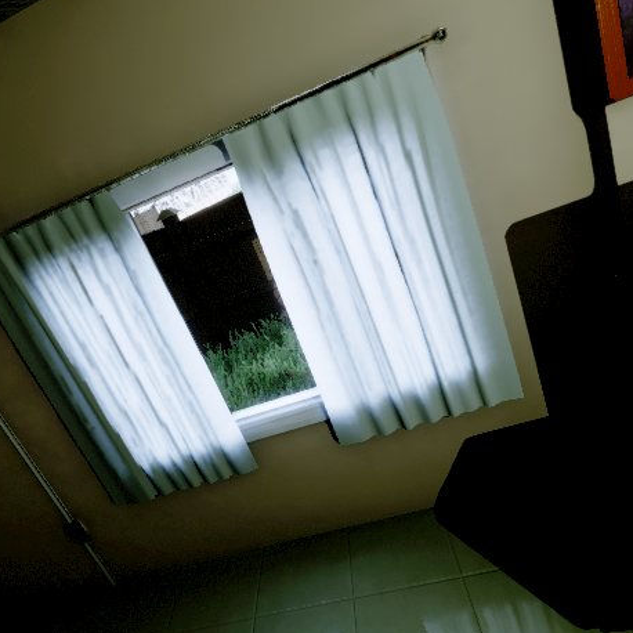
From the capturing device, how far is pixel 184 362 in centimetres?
205

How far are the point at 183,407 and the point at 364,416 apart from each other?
88 cm

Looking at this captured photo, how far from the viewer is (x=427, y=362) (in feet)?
6.81

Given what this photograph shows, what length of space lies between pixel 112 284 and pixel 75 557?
186 cm

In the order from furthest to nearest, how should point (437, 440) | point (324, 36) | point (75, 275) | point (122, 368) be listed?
point (437, 440) → point (122, 368) → point (75, 275) → point (324, 36)

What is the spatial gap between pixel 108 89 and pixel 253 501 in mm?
2125

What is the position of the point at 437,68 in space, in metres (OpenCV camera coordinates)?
(0.44, -0.92, 1.64)

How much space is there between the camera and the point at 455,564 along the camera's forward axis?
7.03 feet

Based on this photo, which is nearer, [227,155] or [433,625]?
[227,155]

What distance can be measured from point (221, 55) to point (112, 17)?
43 centimetres

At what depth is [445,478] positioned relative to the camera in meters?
2.38

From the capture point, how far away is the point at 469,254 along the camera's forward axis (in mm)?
1864

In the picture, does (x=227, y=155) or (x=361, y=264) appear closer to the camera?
(x=227, y=155)

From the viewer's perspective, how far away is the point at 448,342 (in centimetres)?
201

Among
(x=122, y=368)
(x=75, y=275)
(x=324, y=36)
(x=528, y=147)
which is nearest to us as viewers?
(x=324, y=36)

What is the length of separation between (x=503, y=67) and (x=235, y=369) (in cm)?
510

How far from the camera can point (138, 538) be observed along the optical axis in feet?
8.41

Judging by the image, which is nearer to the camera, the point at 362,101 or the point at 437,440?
the point at 362,101

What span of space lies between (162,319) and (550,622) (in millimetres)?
1956

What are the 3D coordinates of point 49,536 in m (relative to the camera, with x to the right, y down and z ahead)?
(-1.61, 1.32, 2.57)

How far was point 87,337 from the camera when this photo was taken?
1993 mm

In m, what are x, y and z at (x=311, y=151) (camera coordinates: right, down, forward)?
(-0.02, -0.64, 1.69)

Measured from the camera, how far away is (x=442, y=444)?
2297mm
